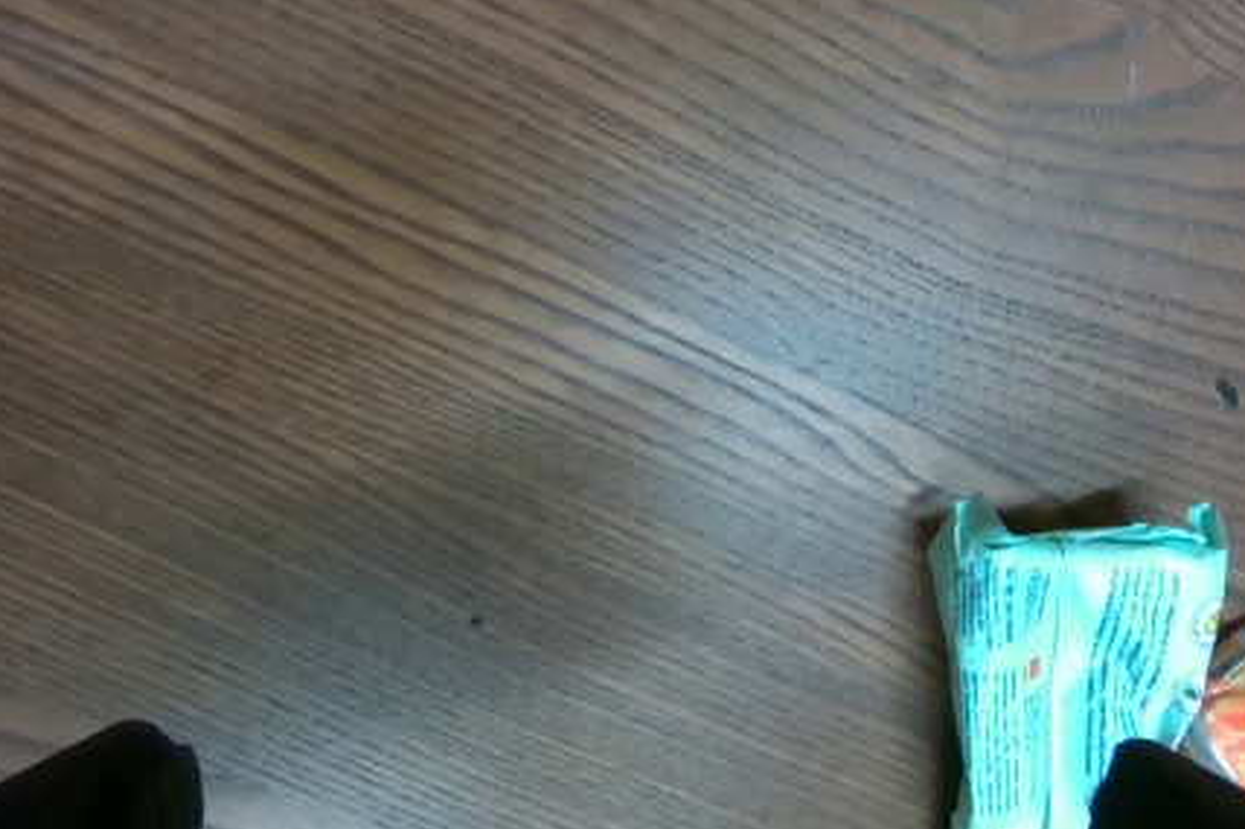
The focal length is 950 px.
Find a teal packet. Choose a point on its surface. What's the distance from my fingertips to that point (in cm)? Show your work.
Where the fingertips would meet: at (627, 783), depth ≈ 9.5 cm
Teal packet: at (1083, 609), depth ≈ 23.9 cm
Forward = object depth − fingertip depth = 23.9 − 9.5 = 14.4 cm
Right of the fingertips ≈ 11.4 cm
Down from the fingertips ≈ 0.7 cm
Total distance = √(forward² + right² + down²) = √(14.4² + 11.4² + 0.7²) = 18.4 cm
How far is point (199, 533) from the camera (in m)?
0.25
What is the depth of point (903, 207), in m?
0.25
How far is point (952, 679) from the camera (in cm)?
24.9
